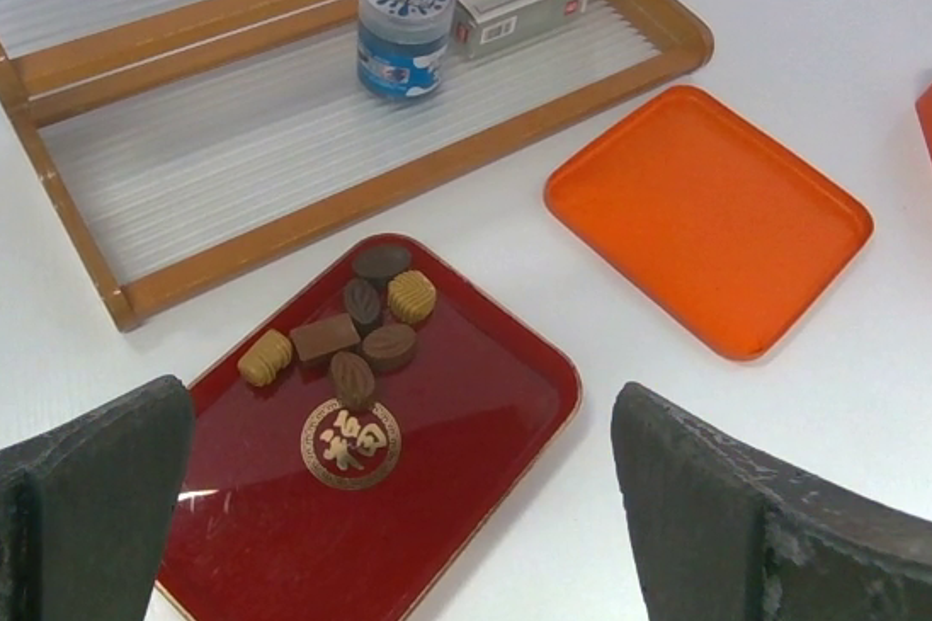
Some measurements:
### Seen from the camera, does reaching the orange lid seen at column 698, row 206 from its right put the hand between the brown chocolate seen at column 327, row 336 and the orange lid seen at column 698, row 206?
A. yes
B. no
B

### If I nudge the orange lid seen at column 698, row 206 away from the brown chocolate seen at column 327, row 336, which way does it travel in the photo, left or right?
A. right
B. left
A

